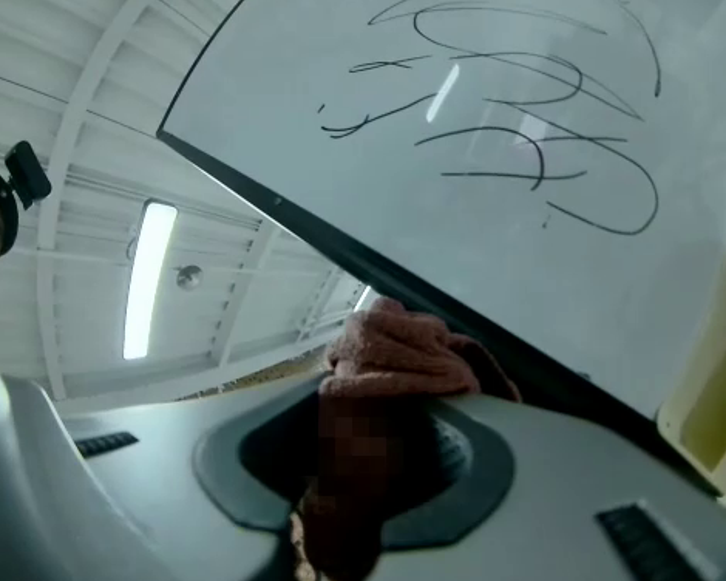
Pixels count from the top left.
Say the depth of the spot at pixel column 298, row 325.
I'd estimate 3525 mm.
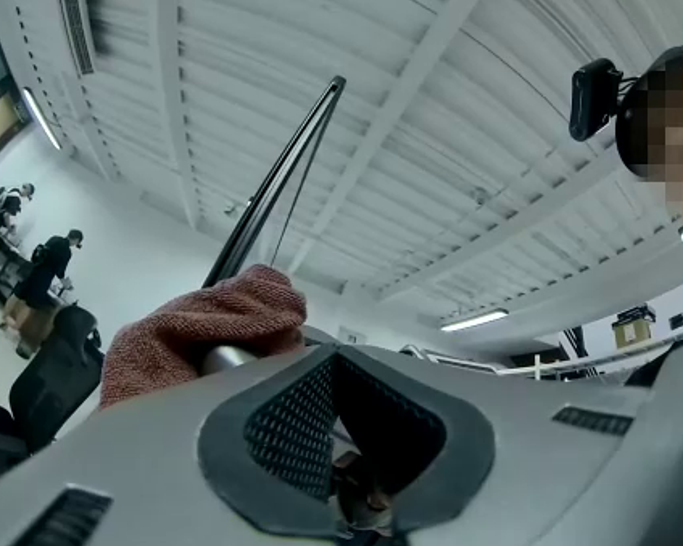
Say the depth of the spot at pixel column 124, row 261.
I'd estimate 2854 mm.
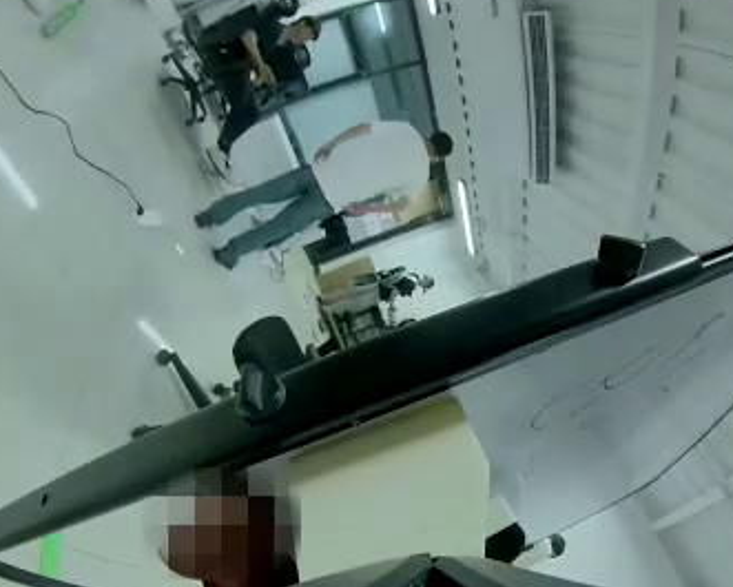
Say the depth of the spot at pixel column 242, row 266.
I'd estimate 2764 mm.
